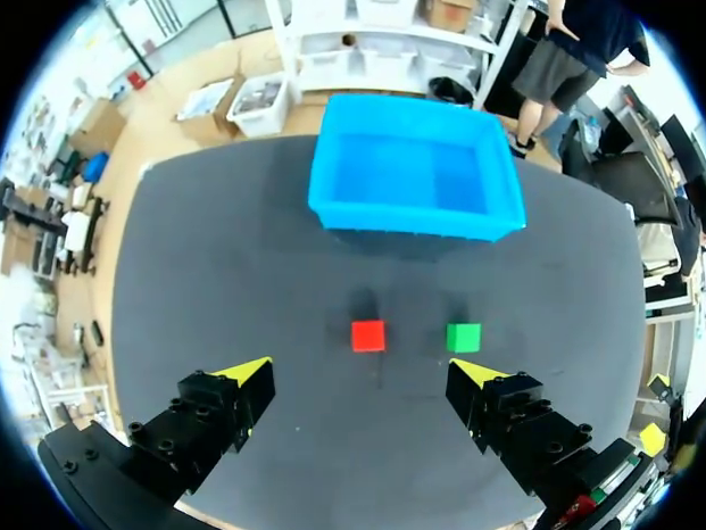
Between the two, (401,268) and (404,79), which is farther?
(404,79)

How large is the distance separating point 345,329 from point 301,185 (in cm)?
18.9

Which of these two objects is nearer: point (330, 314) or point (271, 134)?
point (330, 314)

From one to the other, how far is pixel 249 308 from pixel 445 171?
0.310 metres

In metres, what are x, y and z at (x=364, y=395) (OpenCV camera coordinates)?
(0.012, 0.147, 0.243)

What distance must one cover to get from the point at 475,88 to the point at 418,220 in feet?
4.812

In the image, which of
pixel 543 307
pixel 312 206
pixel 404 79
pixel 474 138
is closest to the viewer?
pixel 312 206

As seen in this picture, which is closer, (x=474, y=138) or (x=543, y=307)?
(x=543, y=307)

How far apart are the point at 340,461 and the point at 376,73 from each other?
1528mm

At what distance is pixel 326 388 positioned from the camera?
0.245 m

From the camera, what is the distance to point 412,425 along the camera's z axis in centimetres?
23.2

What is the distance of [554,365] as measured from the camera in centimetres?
23.4

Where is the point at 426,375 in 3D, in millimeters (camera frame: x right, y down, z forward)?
(84, 127, 245)

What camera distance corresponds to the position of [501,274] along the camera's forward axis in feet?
0.873

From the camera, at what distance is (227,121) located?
3.559 feet

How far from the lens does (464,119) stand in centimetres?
25.4

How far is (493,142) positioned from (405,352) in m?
0.291

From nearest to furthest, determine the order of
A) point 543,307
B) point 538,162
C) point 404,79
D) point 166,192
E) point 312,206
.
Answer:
point 312,206 < point 543,307 < point 166,192 < point 404,79 < point 538,162

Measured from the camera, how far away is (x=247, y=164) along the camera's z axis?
0.310 metres

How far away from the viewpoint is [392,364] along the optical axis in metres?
0.249

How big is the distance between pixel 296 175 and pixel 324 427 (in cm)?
32.1

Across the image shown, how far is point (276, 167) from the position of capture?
0.307m

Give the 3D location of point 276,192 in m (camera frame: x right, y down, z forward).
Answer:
(-0.101, -0.096, 0.298)
